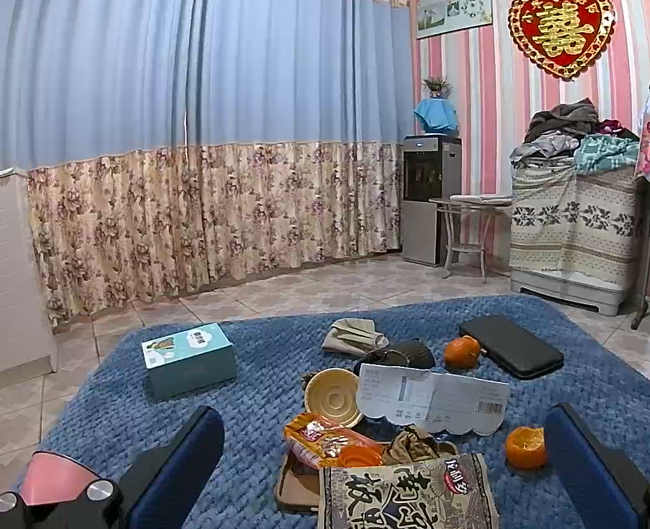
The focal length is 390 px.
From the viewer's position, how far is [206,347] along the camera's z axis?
0.44 meters

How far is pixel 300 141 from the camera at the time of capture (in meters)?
2.73

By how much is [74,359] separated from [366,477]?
1.90m

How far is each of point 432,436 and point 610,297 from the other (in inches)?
81.26

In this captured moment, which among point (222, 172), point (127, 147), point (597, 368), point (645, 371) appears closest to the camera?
point (597, 368)

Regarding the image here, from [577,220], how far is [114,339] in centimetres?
257.6

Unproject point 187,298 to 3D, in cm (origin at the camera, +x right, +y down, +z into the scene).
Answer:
(-90.6, 20.3, 245.7)

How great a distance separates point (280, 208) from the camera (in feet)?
9.09

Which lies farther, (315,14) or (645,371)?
(315,14)

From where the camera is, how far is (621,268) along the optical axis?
1680 mm

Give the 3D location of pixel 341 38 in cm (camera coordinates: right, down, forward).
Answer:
(6.8, -177.6, 270.8)

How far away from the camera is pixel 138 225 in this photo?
2.19 meters

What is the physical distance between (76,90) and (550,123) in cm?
277.4

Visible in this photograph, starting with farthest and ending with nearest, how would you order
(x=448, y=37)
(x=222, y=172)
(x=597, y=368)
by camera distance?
1. (x=448, y=37)
2. (x=222, y=172)
3. (x=597, y=368)

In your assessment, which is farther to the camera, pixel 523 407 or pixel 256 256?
pixel 256 256

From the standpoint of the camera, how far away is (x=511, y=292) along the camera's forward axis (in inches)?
87.63

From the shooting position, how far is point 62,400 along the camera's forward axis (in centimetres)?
126.6

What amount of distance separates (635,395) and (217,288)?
99.83 inches

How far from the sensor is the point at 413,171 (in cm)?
302.6

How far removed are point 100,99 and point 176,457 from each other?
247.1 centimetres

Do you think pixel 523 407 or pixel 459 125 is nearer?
pixel 523 407

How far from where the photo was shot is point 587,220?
1.78 meters

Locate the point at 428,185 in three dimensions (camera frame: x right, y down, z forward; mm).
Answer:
(790, -629, 2946)
